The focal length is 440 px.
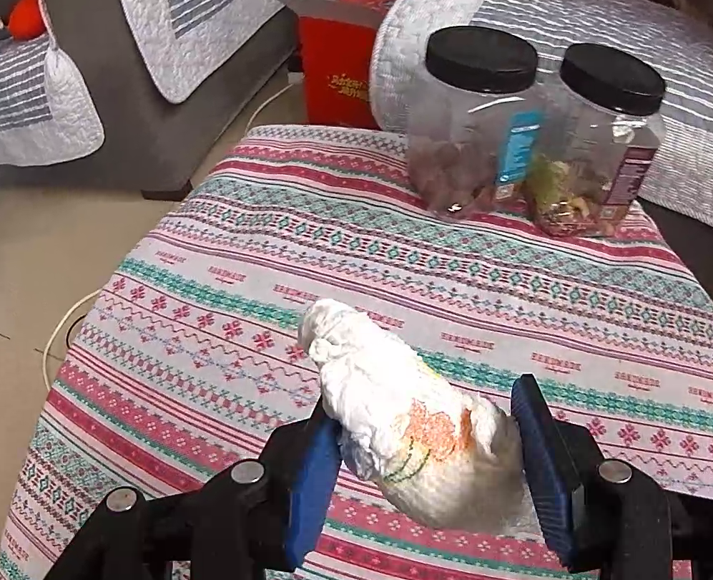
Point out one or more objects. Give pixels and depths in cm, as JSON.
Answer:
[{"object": "table", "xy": [370, 265], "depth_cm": 37.1}, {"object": "crumpled white wad", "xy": [420, 437], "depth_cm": 10.8}]

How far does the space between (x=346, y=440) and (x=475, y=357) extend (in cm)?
23.3

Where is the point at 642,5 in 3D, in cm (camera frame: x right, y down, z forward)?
(49.4, -52.5, 55.0)

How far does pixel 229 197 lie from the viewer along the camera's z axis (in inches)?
17.43

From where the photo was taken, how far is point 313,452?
3.53 inches

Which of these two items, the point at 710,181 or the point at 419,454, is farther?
the point at 710,181

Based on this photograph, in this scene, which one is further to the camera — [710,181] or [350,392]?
[710,181]

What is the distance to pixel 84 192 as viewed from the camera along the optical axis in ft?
2.952

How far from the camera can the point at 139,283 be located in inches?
15.10

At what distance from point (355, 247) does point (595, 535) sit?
34.6 cm

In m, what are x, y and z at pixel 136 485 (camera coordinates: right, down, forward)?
(-0.168, 0.141, 0.273)

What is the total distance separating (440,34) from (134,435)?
39.8 cm

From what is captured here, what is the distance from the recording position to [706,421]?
0.260m

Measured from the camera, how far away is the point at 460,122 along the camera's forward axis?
0.320 metres

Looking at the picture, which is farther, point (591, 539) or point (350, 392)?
point (350, 392)

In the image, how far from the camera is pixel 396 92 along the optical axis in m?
0.478

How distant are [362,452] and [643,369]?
29.9 cm

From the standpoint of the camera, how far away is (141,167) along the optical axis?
0.763 metres
